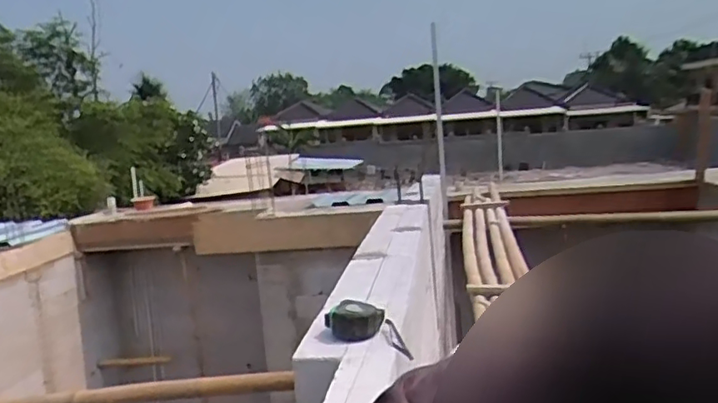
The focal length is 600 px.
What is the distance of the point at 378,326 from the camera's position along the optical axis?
875mm

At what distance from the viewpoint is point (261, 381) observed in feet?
6.903

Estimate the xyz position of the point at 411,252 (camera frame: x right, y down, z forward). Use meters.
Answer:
(0.146, 0.144, 1.695)

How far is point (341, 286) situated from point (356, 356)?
390 mm

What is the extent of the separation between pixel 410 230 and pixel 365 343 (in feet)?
2.715

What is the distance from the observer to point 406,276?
136.1 centimetres

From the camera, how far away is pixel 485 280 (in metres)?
2.706

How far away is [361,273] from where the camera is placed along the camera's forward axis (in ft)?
4.294

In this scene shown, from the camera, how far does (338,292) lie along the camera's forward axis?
47.49 inches

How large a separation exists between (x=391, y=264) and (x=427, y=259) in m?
0.612

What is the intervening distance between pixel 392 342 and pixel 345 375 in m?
0.109

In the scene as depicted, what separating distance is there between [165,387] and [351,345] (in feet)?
5.160

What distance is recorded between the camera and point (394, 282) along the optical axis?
1302mm

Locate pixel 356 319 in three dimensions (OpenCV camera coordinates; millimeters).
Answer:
(-4, 173, 884)

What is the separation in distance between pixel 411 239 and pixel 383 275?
0.361 metres

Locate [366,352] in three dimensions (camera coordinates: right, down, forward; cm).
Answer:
(1.1, 21.2, 84.5)

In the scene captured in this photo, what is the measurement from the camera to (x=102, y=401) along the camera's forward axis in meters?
2.192

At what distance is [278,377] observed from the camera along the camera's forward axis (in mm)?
2077
